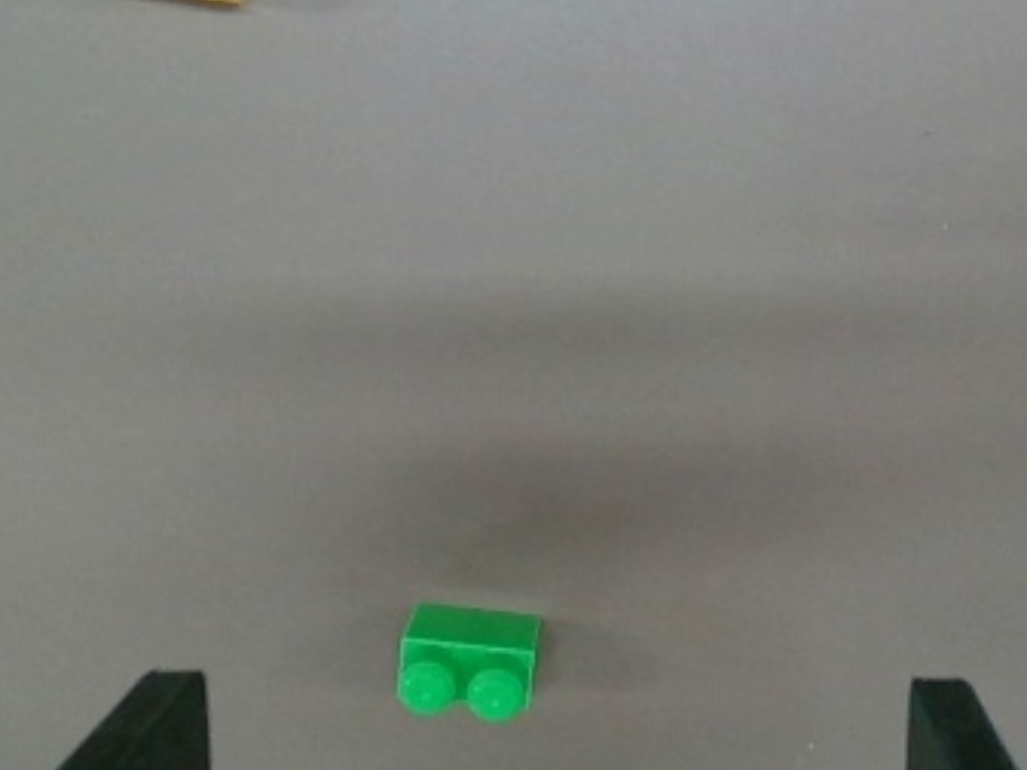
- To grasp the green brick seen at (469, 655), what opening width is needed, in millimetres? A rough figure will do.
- 41 millimetres.
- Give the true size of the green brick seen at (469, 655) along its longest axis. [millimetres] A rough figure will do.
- 62 millimetres.
